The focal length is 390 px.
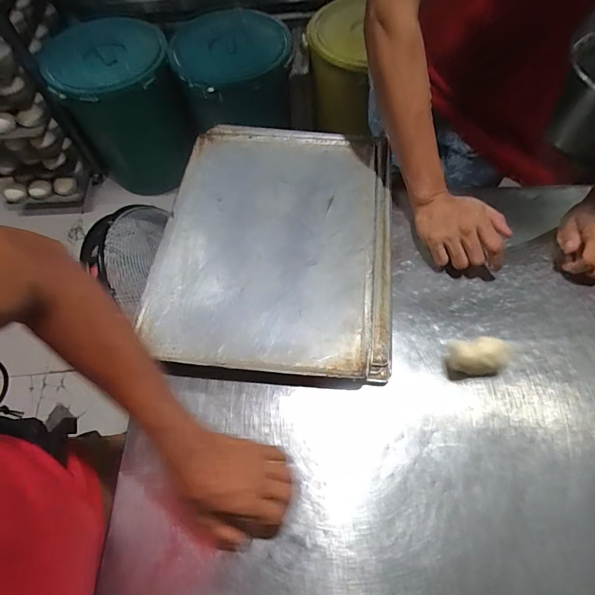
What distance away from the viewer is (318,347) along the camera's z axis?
21.11 inches

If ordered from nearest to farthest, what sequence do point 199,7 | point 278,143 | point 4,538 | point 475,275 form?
point 4,538 < point 475,275 < point 278,143 < point 199,7

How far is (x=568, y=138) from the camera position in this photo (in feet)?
4.580

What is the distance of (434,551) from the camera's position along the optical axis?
0.448m

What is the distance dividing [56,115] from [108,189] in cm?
31.8

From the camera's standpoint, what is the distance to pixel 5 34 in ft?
3.775

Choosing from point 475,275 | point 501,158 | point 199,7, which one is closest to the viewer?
point 475,275

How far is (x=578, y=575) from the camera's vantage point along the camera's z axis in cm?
43.0

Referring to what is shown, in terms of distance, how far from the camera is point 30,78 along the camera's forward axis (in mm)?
1269

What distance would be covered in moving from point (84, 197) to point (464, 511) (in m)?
1.775

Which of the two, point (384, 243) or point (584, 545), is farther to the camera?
point (384, 243)

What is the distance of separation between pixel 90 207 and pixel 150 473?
1469 mm

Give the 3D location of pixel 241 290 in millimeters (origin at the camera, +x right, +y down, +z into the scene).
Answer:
(-84, -11, 596)

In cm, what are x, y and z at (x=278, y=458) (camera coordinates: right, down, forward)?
(-2.2, 18.6, 45.3)

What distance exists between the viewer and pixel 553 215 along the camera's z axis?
0.686 metres

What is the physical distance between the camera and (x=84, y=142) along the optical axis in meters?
1.497

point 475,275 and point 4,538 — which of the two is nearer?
point 4,538

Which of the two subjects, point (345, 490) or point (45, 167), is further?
point (45, 167)

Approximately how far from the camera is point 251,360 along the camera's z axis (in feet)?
1.719

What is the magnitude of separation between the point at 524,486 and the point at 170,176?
1533 millimetres

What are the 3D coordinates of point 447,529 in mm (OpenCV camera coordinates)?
(175, 269, 458)

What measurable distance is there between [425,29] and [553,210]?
1.211 feet

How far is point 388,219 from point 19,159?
1.414 metres
